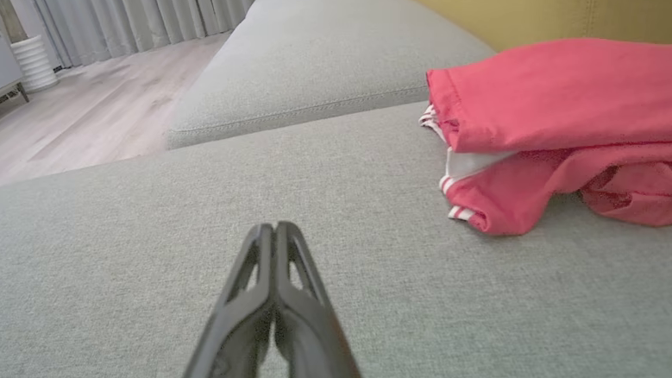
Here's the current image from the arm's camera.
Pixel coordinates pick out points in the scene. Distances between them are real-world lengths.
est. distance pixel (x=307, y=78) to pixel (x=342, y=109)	8cm
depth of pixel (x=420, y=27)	80cm
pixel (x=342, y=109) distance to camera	62cm
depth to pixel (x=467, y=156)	26cm
